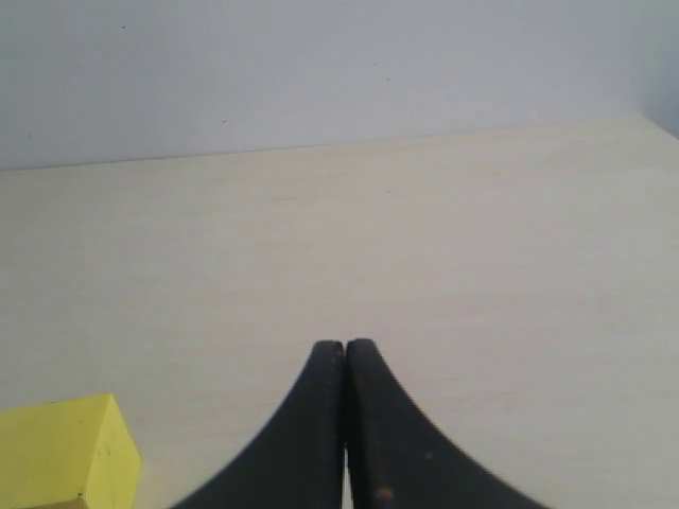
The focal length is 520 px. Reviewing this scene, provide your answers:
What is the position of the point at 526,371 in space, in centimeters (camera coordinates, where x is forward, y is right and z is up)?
(33.3, 11.9, -8.8)

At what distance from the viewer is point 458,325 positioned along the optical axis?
37.2 cm

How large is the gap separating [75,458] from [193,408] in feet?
0.305

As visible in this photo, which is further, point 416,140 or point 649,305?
point 416,140

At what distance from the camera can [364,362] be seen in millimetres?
104

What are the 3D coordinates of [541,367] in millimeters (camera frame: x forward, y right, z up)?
(336, 130, -86)

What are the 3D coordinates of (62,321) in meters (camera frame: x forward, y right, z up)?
(0.408, -0.213, -0.068)

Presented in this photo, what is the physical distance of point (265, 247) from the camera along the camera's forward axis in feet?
1.555

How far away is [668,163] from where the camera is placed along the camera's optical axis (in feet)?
1.816

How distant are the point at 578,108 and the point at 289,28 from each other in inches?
14.52

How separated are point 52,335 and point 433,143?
45.2 cm

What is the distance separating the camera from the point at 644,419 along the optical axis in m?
0.300

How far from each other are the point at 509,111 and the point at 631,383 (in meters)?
0.412

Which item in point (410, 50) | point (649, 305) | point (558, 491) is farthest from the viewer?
point (410, 50)

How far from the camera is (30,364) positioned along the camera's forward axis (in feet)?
1.218

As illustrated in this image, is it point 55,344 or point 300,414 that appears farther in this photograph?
point 55,344

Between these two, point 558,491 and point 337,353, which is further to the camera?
point 558,491

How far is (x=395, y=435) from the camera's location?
0.078 meters

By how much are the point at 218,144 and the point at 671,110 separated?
57.5 cm

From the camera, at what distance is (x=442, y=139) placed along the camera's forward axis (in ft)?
2.136

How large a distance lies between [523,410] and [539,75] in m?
0.457

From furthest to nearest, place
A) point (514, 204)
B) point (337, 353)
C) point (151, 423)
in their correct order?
point (514, 204) > point (151, 423) > point (337, 353)

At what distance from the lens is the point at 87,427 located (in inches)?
9.96
